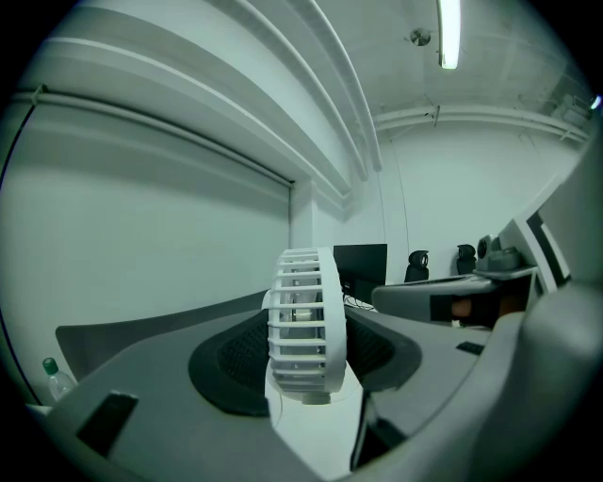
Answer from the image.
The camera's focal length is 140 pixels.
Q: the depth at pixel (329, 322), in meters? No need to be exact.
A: 0.07
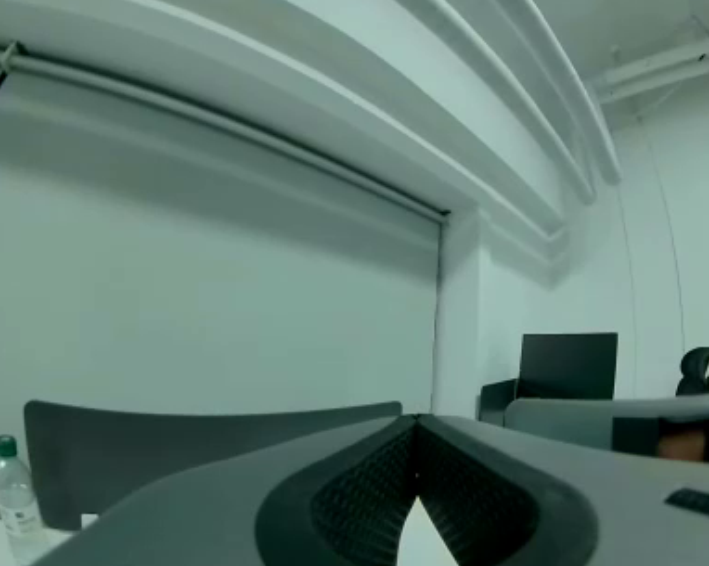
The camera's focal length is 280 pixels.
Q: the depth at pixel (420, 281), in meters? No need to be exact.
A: 1.15
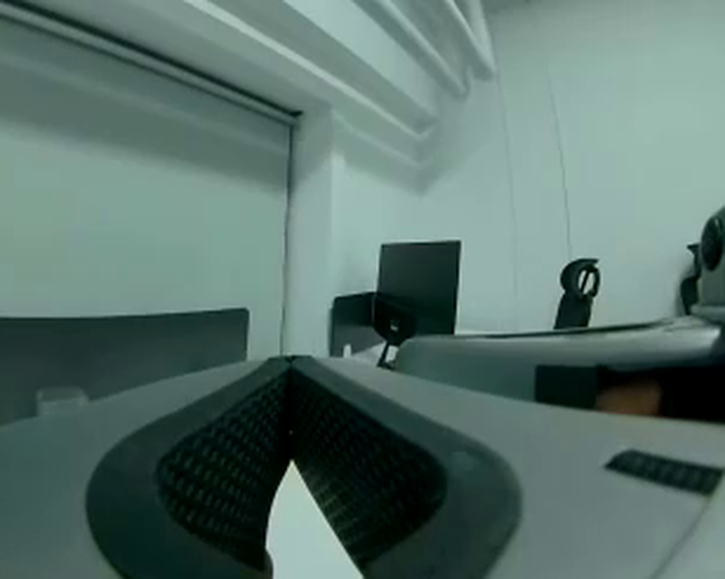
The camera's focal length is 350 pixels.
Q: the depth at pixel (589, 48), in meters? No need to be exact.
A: 1.64
